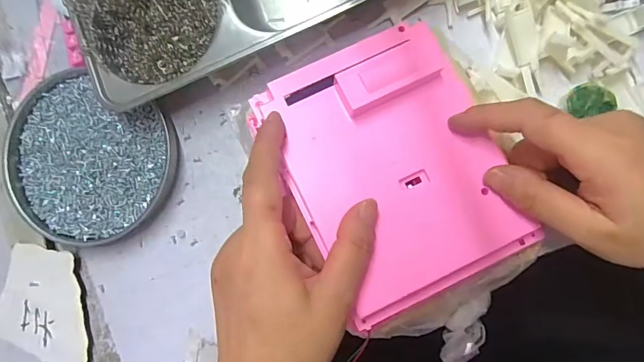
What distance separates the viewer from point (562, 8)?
0.292 metres

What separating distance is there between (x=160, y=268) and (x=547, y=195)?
0.928ft

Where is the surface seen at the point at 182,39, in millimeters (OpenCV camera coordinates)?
(-102, -103, 306)

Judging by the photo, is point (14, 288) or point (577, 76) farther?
point (14, 288)

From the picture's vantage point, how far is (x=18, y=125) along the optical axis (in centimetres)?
34.1

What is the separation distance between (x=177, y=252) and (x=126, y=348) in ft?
0.289

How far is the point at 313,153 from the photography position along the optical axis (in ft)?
0.827

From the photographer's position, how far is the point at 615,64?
285 mm

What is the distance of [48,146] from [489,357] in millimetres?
397

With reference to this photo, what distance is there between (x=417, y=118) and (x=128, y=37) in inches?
8.58

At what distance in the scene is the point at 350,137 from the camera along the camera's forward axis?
25.5 cm

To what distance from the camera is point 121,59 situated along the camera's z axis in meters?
0.311

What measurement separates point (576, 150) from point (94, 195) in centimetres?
33.8

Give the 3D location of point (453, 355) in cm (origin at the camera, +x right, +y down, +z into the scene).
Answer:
(8.6, 11.4, 27.4)

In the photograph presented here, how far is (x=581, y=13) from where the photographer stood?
0.947ft

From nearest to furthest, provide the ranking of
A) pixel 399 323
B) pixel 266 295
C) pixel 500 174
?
pixel 266 295, pixel 500 174, pixel 399 323

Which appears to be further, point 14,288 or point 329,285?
point 14,288

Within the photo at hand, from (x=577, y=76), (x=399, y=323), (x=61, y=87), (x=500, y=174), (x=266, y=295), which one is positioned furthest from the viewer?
(x=61, y=87)

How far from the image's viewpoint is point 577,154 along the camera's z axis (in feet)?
0.683

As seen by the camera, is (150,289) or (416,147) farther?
(150,289)

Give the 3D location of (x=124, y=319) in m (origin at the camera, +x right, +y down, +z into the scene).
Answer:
(-0.161, 0.113, 0.341)

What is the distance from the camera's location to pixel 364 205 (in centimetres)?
23.2

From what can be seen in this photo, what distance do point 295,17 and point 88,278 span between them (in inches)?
10.61
